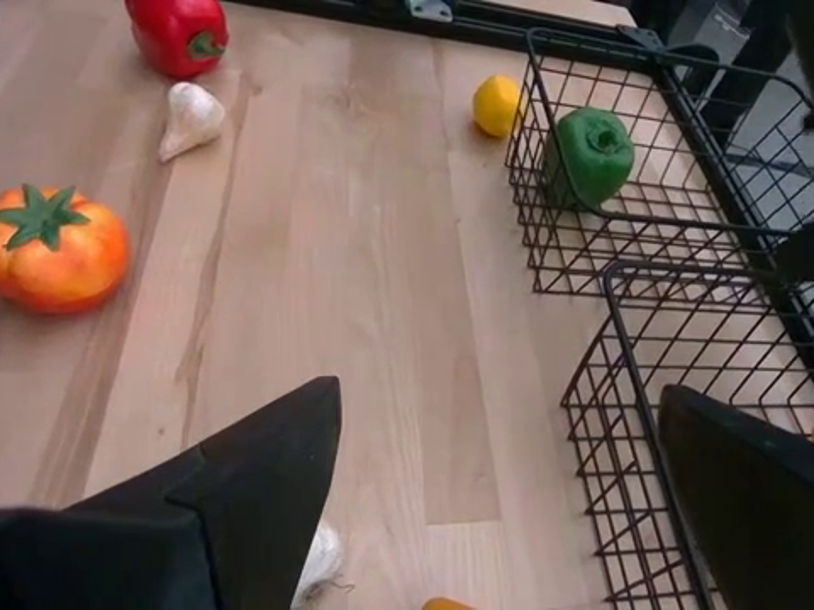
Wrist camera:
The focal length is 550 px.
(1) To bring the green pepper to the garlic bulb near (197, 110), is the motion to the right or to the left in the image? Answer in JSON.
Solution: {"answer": "left"}
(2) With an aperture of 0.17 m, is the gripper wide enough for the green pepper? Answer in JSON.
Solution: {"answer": true}
